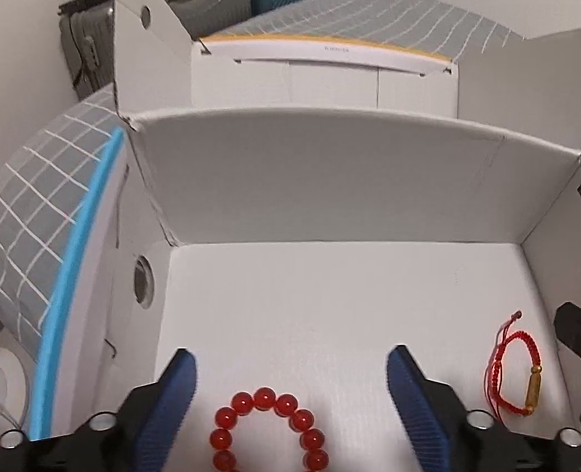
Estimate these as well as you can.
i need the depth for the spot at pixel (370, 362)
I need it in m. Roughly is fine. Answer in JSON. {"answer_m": 0.21}
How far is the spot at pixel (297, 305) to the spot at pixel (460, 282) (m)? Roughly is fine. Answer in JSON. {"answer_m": 0.14}
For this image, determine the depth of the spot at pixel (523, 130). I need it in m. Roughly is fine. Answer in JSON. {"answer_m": 0.27}
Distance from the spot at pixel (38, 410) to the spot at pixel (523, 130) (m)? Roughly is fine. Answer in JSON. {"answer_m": 0.40}
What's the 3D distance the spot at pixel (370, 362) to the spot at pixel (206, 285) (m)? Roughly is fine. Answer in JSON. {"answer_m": 0.13}
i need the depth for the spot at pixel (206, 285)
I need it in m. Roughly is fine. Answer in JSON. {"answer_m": 0.24}
